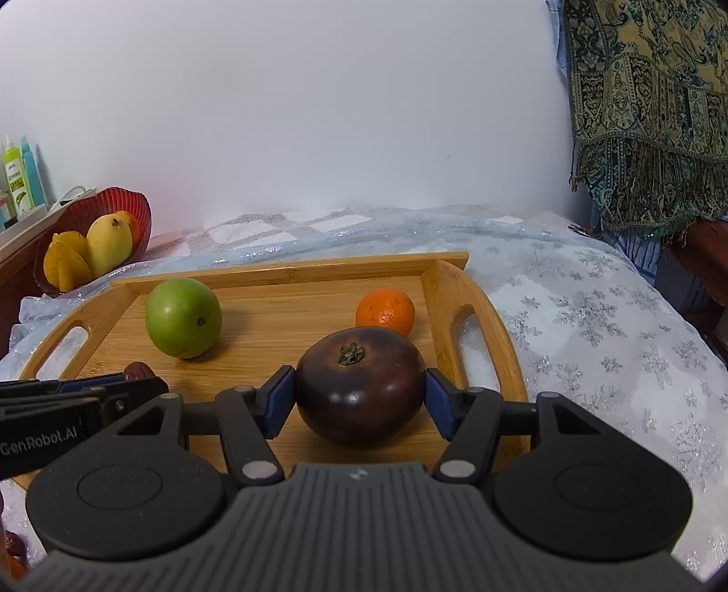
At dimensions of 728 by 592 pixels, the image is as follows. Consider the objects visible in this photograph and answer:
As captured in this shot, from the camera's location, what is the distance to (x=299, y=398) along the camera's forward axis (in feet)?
0.433

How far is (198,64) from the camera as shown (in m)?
0.442

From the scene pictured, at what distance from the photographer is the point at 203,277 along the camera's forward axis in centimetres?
30.6

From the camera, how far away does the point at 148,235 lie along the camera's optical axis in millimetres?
423

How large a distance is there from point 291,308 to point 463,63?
0.471 m

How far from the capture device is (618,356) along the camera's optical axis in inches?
7.91

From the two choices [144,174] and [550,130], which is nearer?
[550,130]

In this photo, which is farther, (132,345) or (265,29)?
(265,29)

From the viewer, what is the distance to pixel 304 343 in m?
0.237

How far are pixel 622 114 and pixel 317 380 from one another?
52.9 centimetres

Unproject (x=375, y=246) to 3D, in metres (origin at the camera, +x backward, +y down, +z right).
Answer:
(-0.382, -0.050, 0.017)

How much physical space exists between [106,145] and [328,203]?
499mm

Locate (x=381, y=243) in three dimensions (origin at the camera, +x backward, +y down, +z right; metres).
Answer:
(-0.390, -0.055, 0.023)

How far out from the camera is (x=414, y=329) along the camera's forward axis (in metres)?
0.236

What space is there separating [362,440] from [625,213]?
504 mm

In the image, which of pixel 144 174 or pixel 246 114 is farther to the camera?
pixel 144 174

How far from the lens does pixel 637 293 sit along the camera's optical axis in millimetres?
273

